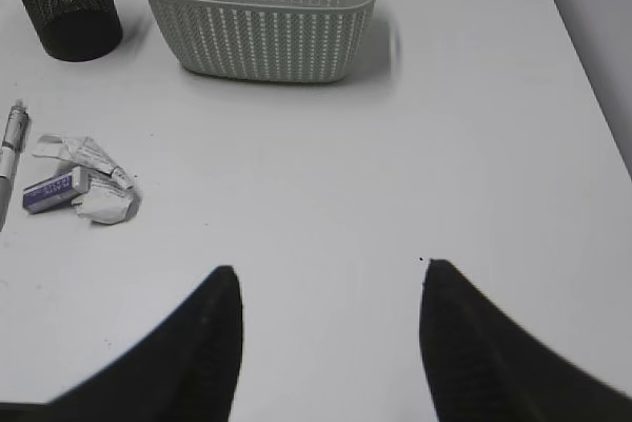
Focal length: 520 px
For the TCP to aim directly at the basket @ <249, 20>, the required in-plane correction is 6.4 cm left and 2.8 cm up.
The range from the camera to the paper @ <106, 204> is 39.9 cm.
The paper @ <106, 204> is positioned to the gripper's left.
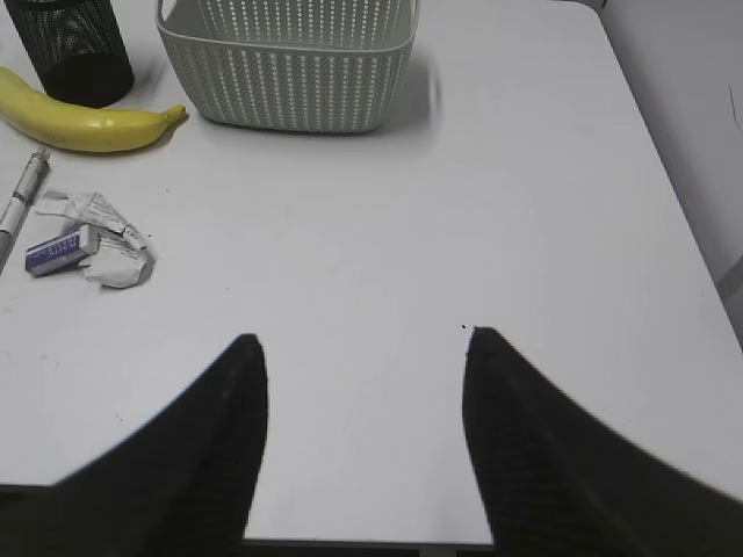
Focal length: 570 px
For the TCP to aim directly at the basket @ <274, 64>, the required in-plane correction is 6.4 cm left and 2.8 cm up.
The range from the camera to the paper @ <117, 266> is 39.9 cm.
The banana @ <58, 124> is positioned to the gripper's left.
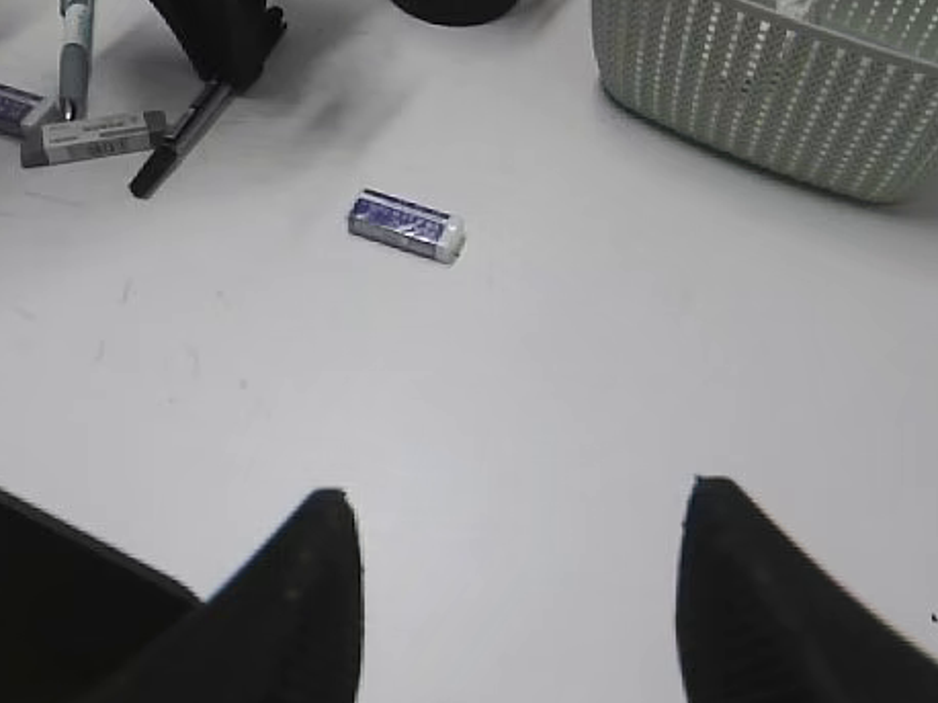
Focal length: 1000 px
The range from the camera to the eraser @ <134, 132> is 45.1 cm.
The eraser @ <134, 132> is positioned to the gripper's left.
